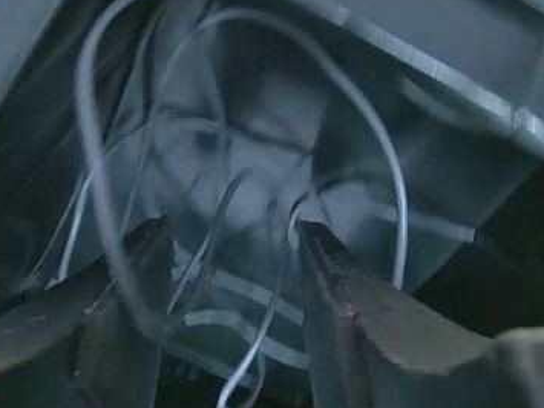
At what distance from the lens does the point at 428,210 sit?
163 mm

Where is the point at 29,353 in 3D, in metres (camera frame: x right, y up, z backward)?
(-0.028, -0.017, -0.068)

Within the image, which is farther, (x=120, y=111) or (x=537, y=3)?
(x=120, y=111)

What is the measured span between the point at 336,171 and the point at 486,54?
0.231 ft

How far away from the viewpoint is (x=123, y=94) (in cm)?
14.9

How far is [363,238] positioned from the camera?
0.565ft

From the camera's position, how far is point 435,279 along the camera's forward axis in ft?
0.581

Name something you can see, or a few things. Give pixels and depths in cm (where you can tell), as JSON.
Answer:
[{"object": "dark wire", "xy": [256, 370]}, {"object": "black bin", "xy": [437, 78], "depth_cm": 9.1}]

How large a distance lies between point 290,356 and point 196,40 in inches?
4.63

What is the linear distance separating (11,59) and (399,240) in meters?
0.121

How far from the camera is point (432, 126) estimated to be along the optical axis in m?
0.146

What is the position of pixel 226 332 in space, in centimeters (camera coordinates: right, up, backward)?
(-1.6, -4.3, -20.4)

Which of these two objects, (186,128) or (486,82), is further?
(186,128)

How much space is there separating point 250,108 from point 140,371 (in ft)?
0.227

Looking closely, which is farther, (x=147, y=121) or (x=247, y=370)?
(x=247, y=370)

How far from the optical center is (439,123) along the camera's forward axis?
146 mm

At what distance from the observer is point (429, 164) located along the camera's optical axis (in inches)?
6.05

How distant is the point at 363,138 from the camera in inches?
5.95
